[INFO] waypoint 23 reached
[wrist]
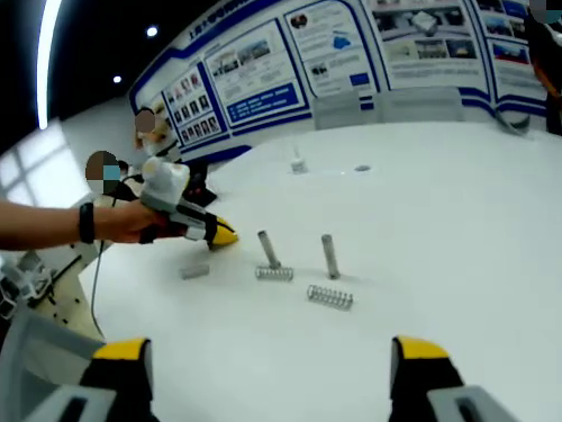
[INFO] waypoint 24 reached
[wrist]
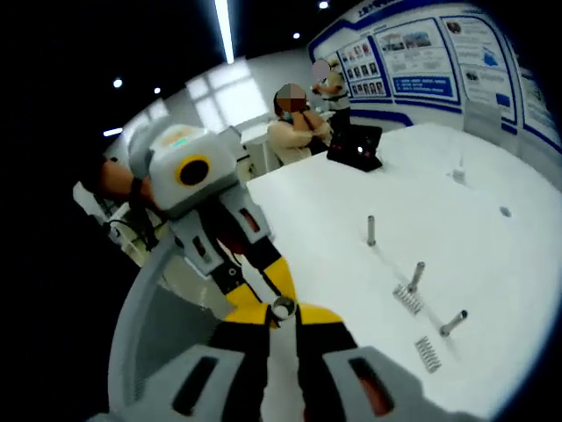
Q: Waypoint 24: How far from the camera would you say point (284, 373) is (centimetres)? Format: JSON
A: {"estimate_cm": 17.3}
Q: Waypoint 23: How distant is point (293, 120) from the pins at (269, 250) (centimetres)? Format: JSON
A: {"estimate_cm": 237.3}
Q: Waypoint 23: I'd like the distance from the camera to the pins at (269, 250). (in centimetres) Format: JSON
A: {"estimate_cm": 30.4}
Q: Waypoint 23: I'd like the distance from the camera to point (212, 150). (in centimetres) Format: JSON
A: {"estimate_cm": 333.0}
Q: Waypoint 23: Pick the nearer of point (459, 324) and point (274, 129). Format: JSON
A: {"estimate": "point (459, 324)"}
